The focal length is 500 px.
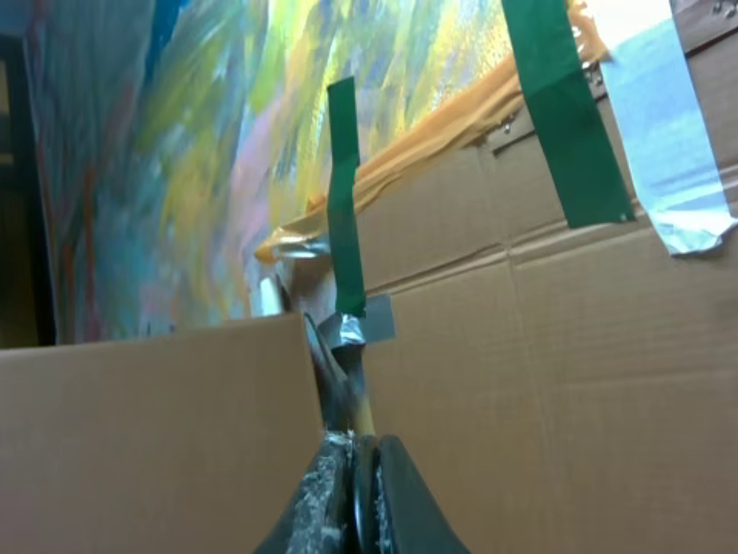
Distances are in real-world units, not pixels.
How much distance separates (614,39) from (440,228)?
0.675ft

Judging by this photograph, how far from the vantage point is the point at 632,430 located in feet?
1.130

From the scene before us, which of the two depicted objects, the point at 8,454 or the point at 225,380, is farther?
the point at 225,380

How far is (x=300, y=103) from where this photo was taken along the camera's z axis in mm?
670

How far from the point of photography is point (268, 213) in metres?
0.739

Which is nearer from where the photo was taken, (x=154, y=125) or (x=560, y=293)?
(x=560, y=293)

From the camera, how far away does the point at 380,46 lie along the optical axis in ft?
1.792

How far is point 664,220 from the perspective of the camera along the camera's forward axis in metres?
0.328

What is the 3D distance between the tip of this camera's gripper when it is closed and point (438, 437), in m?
0.407

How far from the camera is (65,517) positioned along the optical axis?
37.0cm

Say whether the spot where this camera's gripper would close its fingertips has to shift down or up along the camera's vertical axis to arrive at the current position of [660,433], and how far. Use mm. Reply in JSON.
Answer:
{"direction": "down", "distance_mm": 70}

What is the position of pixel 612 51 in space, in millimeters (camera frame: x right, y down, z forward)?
(174, -161, 351)

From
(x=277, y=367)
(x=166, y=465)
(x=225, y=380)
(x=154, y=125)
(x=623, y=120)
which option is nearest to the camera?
(x=623, y=120)

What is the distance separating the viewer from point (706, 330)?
0.311 m

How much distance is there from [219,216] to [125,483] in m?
0.545

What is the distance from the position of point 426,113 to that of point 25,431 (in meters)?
0.438

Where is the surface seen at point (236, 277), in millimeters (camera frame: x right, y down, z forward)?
(-218, 1, 820)

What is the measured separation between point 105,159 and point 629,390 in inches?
58.71

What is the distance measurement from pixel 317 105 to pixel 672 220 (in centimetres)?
45.0

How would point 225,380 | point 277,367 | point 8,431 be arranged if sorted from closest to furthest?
point 8,431 < point 225,380 < point 277,367

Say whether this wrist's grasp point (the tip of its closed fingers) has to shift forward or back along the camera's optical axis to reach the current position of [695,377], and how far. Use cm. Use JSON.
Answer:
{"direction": "forward", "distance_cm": 22.0}

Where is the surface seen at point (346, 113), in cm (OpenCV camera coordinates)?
(-2.6, -19.5, 59.4)

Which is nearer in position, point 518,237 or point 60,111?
point 518,237

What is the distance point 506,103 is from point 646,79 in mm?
113

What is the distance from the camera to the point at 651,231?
334 millimetres

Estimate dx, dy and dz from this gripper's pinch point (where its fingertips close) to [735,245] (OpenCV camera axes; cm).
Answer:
(22.2, -5.4, 20.4)

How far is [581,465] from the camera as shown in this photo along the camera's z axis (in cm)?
37.1
